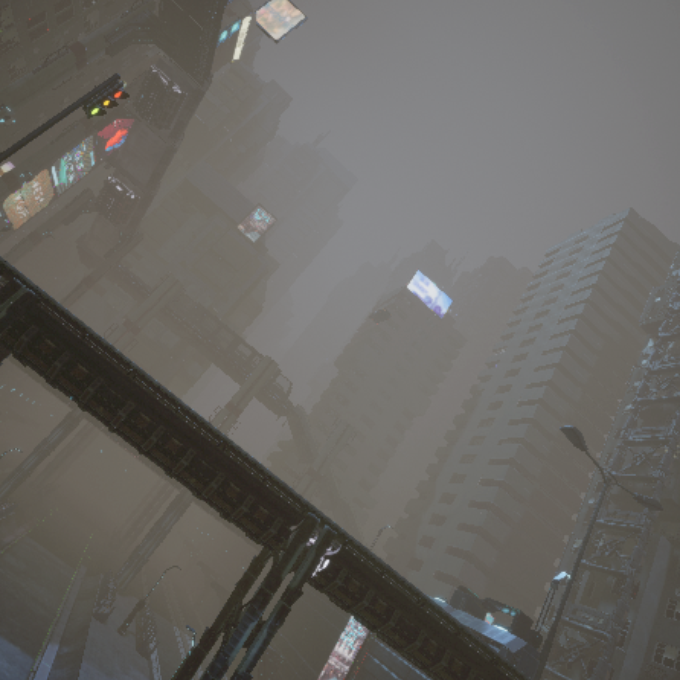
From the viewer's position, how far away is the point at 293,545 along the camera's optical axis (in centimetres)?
1829

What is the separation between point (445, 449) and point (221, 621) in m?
57.2

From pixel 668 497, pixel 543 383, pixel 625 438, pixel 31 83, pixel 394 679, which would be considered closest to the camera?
pixel 394 679

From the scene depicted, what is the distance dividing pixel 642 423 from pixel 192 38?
53193 millimetres

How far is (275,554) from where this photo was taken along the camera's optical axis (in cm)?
1919

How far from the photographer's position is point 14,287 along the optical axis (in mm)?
16332

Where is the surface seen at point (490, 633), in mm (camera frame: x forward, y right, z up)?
(26936, 7968, -15661)

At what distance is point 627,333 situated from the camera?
235 ft

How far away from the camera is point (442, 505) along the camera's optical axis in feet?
208

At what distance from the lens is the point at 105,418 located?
16740mm

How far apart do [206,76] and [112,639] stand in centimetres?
4623

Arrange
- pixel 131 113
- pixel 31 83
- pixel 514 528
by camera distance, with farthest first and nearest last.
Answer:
pixel 514 528 > pixel 131 113 > pixel 31 83

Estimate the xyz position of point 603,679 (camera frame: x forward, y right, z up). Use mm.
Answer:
(32640, 16793, -21711)

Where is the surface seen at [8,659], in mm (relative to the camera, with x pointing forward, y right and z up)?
(24867, -16965, -16246)

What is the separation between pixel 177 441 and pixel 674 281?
190 ft

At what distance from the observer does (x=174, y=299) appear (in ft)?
214

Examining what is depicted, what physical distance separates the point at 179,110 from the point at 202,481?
136 feet

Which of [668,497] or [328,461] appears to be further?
[328,461]

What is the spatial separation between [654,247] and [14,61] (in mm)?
87896

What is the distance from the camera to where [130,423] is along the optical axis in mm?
16743

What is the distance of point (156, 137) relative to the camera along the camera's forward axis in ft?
163

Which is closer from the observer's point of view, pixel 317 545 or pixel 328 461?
pixel 317 545

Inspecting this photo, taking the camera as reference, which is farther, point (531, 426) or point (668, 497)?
point (531, 426)
